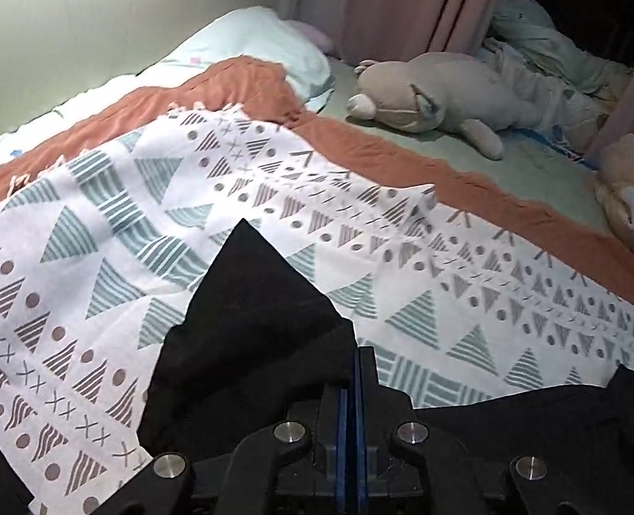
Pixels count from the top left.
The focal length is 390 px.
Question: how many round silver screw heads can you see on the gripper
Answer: four

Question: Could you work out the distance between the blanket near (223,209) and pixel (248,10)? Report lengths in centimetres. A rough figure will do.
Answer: 75

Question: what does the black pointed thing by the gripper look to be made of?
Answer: It looks like soft black fabric.

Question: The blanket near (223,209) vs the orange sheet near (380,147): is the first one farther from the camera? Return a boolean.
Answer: false

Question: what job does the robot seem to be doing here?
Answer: handling or folding black cloth on a bed

